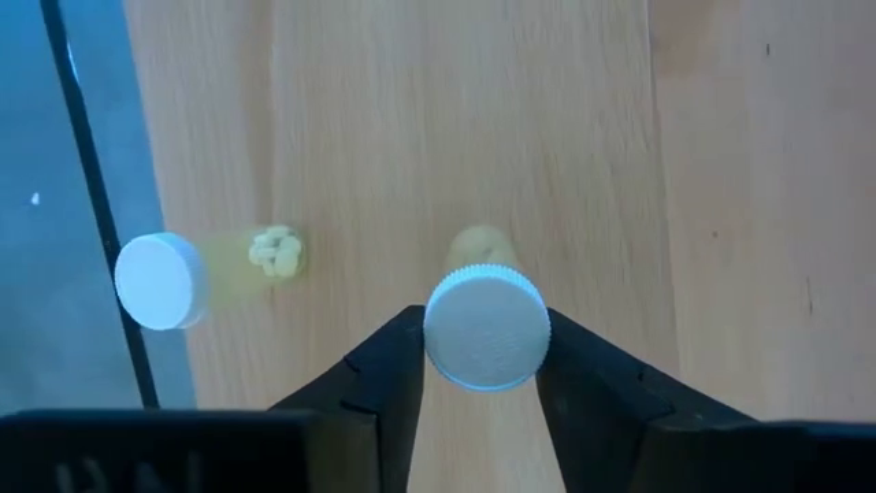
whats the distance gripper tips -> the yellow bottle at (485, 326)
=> 20 millimeters in a straight line.
